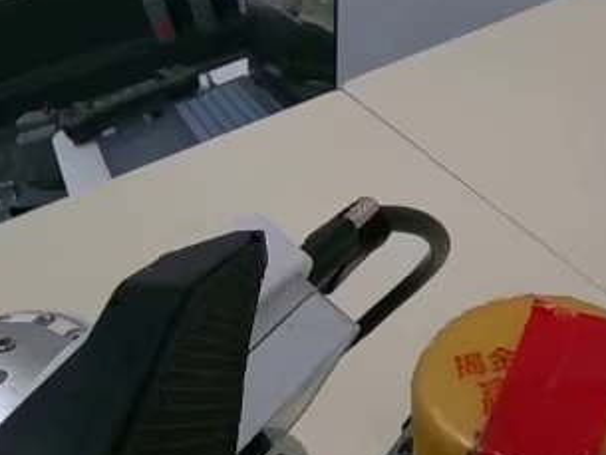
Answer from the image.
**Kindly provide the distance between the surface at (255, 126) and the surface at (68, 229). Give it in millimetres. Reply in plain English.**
Measured point to point, the surface at (255, 126) and the surface at (68, 229) are 173 mm apart.

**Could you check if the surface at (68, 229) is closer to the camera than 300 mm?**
no

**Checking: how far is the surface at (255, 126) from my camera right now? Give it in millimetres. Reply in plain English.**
In camera coordinates, the surface at (255, 126) has a depth of 683 mm.

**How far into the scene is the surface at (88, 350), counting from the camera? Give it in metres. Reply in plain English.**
Relative to the camera, the surface at (88, 350) sits at a depth of 0.073 m.

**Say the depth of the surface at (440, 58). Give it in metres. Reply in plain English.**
The surface at (440, 58) has a depth from the camera of 0.704 m.

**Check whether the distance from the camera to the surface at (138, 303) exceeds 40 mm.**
yes

